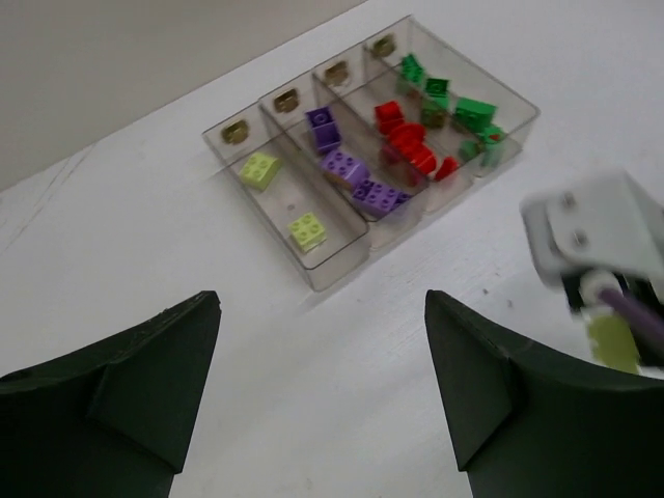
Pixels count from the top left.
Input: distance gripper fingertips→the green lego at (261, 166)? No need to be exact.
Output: 38 centimeters
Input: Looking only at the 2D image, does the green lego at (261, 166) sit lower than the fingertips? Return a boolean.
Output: False
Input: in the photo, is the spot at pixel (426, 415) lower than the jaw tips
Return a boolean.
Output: True
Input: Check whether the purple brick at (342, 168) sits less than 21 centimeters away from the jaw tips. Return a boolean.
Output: False
